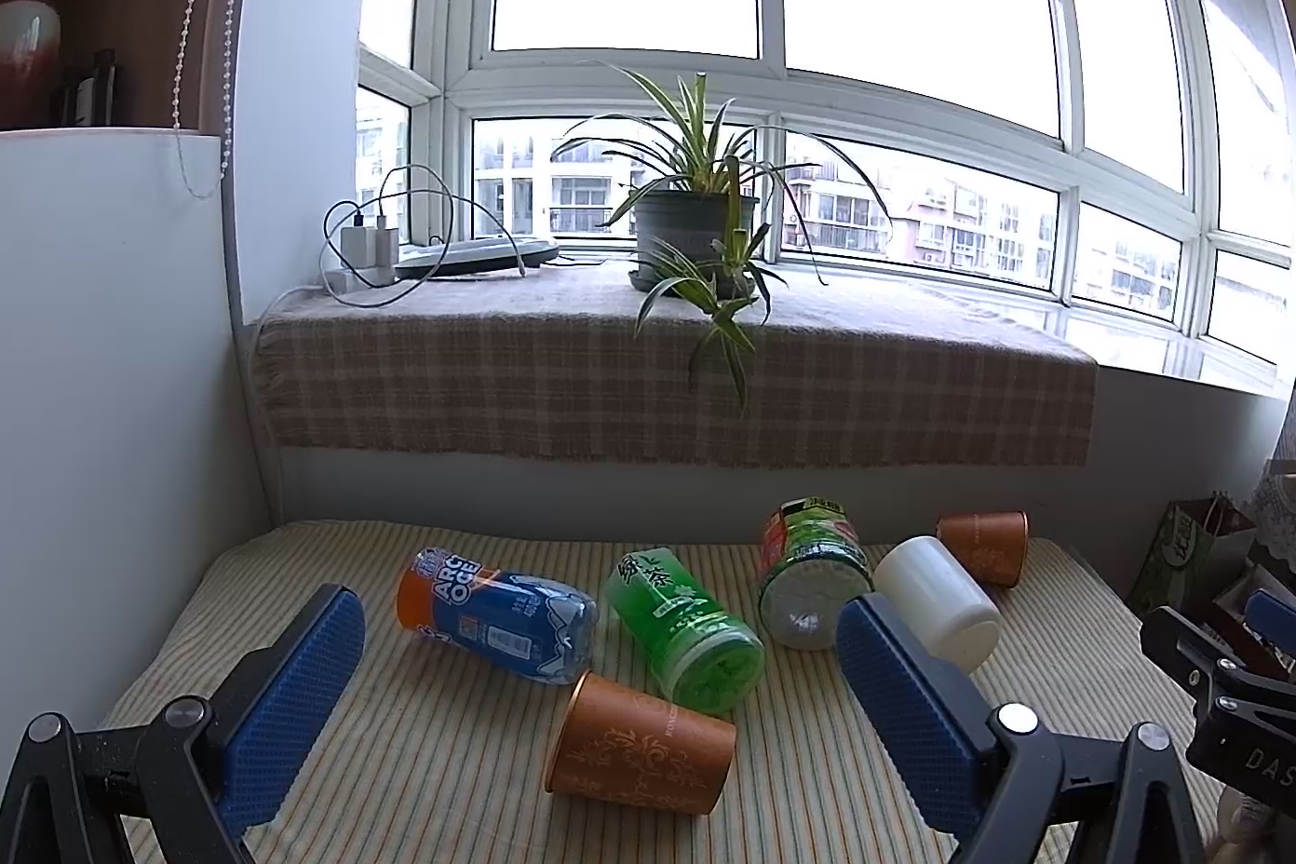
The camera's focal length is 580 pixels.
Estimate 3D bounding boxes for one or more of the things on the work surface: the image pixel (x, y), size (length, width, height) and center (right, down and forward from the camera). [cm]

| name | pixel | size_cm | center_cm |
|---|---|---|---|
| brown paper cup | [614, 742] | [8.4, 4.3, 6.7] | [0.0, 16.7, 25.1] |

